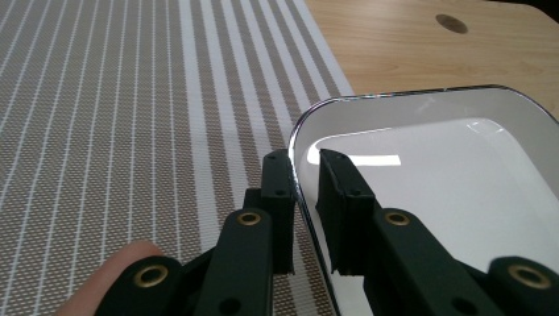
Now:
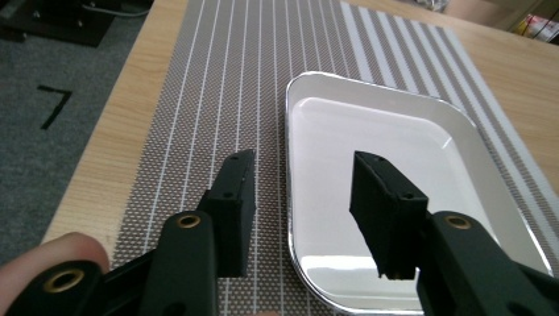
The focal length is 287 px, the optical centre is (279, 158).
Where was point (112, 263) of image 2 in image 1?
out of view
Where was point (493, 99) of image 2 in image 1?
[327, 47]
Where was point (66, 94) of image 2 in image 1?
out of view
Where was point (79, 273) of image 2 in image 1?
on the gripper
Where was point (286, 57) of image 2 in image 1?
[100, 40]
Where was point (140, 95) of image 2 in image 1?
out of view
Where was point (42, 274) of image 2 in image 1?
on the gripper
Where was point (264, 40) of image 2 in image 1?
[78, 28]
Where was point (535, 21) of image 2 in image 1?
out of view
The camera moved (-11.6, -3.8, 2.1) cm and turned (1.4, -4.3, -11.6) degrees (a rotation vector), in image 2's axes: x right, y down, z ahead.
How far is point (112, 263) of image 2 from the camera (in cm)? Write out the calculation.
In image 1: out of view, so can't triangulate
Estimated depth ≈ 12.1 cm
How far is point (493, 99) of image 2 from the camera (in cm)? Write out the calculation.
In image 1: (327, 47)
Lens distortion: small
With the camera's turn undone = (327, 47) rotated by (-1.4, 4.3, 11.6) degrees = (370, 67)
Disparity in x = 370 - 493 = -123 px
Pixels from centre = 370 - 279 = 91 px
Depth = (focal length · move right - pixels from centre · move ahead) / disparity = (287 · (-11.6) - 91 · 2.1) / (-123) = (-3329.2 - 191.1) / (-123) = -3520.3 / (-123) = 28.6 cm
